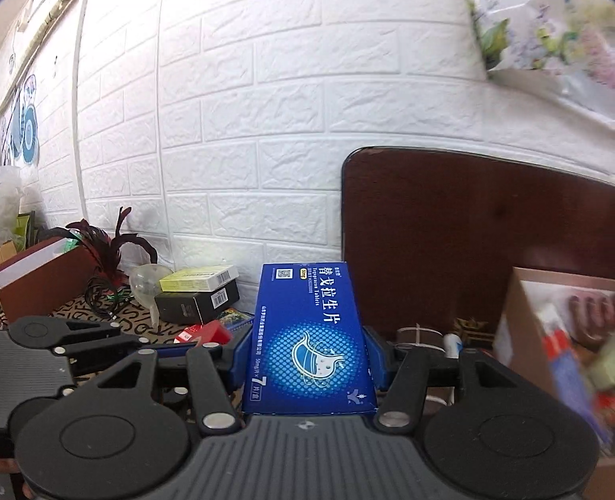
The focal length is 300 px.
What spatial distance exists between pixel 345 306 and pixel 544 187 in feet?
0.980

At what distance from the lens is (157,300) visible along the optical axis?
415mm

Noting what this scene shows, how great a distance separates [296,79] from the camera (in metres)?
0.332

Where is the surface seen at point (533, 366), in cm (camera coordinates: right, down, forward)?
(18.3, 9.1, 17.4)

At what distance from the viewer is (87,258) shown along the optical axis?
496mm

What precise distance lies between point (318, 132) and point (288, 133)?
0.039 m

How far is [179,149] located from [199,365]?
43.7cm

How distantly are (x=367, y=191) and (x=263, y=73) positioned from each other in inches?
8.25

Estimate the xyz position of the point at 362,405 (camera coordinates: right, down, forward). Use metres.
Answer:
(0.018, 0.050, 0.085)

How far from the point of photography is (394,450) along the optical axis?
45 millimetres

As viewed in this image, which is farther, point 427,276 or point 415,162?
point 427,276

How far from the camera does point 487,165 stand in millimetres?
273

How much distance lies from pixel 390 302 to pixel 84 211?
71.1 cm

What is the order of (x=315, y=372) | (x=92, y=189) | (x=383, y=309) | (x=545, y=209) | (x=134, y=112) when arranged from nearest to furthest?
(x=315, y=372), (x=545, y=209), (x=383, y=309), (x=134, y=112), (x=92, y=189)

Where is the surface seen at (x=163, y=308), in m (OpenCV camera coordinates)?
(-0.222, 0.088, 0.414)

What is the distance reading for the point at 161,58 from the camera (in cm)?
38.2

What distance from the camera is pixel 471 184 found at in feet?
0.942

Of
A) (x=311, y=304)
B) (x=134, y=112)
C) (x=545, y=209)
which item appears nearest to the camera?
(x=311, y=304)

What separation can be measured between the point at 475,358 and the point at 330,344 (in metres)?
0.052

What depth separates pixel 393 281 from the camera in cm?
35.9

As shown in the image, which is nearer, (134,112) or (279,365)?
(279,365)

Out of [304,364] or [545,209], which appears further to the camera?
[545,209]

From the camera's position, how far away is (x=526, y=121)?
251mm
